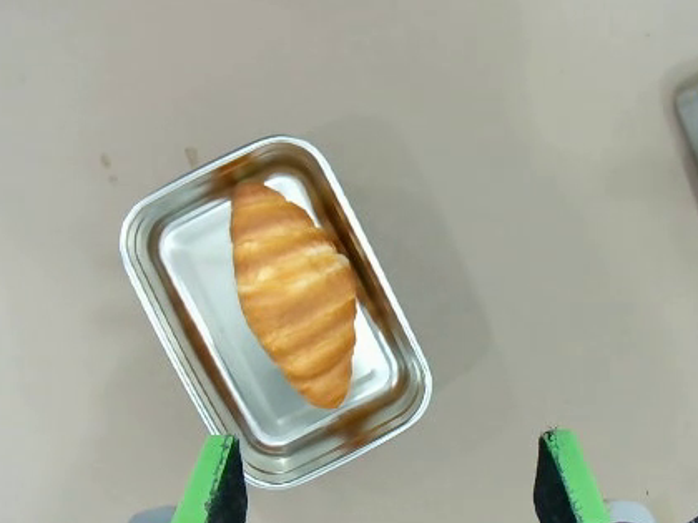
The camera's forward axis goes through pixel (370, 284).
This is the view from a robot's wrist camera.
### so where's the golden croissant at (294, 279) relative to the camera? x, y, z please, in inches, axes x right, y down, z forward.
(-1.7, -0.1, 13.3)

